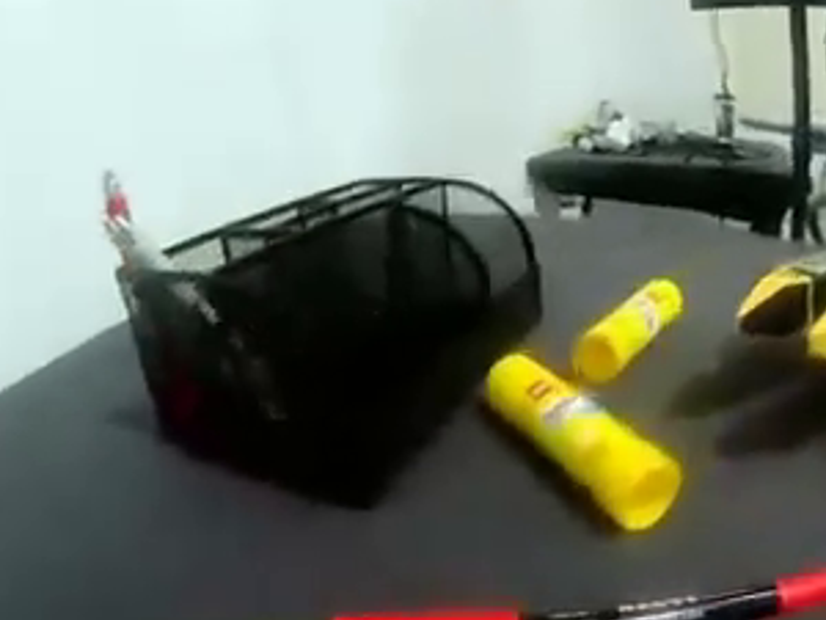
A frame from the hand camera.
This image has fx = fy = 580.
Operator: To pick up the glue stick seen at (618, 467), how wide is it across? Reply in plain English.
Robot: It's about 2.9cm across.
Operator: What's the camera's distance to the glue stick seen at (618, 467)? Reply in plain English.
Robot: Approximately 21.0cm.
